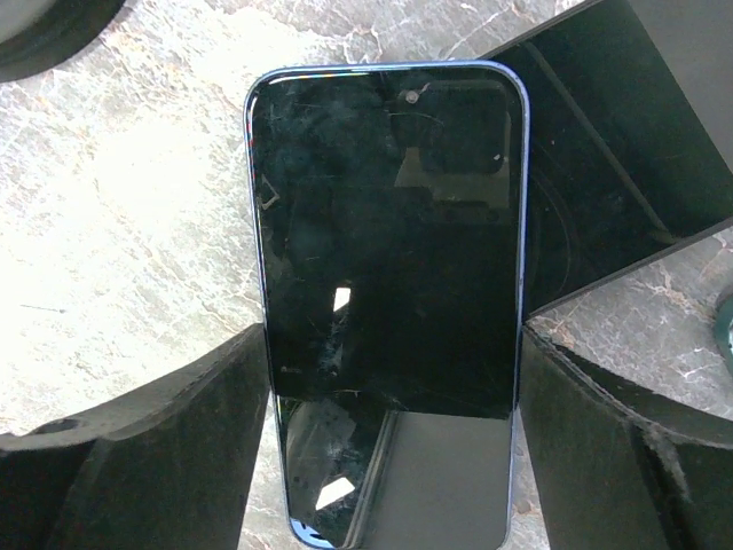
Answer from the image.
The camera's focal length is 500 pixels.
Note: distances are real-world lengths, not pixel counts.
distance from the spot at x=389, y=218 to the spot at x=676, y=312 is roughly 0.095 m
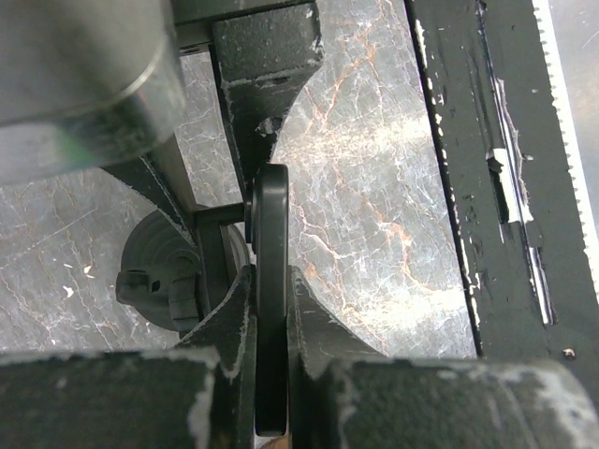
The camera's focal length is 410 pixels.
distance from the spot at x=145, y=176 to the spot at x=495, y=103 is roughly 0.358 m
